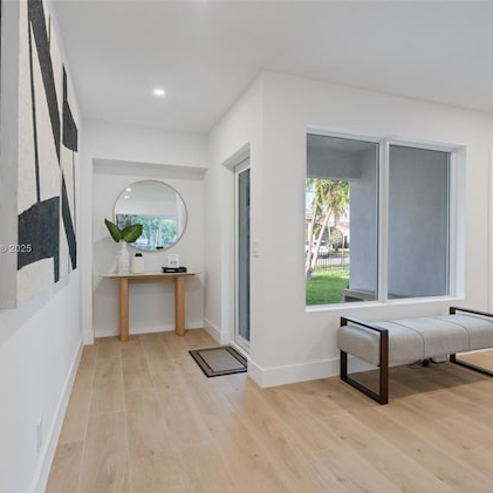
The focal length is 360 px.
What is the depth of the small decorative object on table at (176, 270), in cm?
456.2
